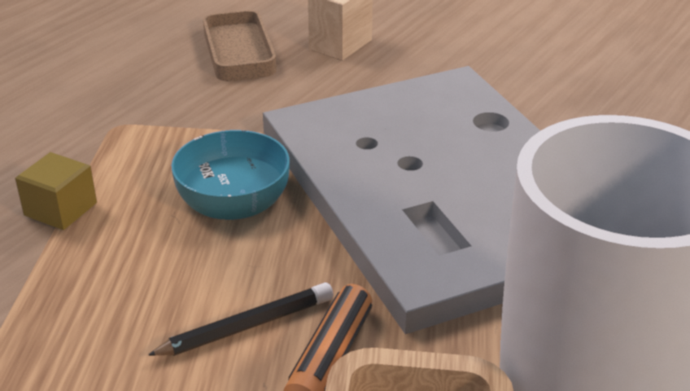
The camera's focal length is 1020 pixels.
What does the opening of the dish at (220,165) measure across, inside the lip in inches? 2.3
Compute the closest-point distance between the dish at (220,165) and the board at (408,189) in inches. 0.2
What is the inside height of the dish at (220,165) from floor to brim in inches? 0.6
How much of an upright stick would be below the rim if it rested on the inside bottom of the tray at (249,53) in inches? 0.3
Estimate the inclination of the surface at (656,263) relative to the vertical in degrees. 0
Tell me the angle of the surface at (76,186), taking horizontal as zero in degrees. 90
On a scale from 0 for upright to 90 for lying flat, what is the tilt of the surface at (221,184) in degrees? 90
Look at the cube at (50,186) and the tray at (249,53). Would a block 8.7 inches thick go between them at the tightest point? No.
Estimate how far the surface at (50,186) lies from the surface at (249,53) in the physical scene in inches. 7.9
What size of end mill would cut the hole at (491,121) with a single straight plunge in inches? 0.8
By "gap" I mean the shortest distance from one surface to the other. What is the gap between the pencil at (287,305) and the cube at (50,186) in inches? 4.1
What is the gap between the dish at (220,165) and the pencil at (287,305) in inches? 2.5
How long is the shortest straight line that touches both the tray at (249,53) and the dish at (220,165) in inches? 3.5
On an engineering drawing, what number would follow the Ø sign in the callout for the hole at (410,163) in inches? 0.5
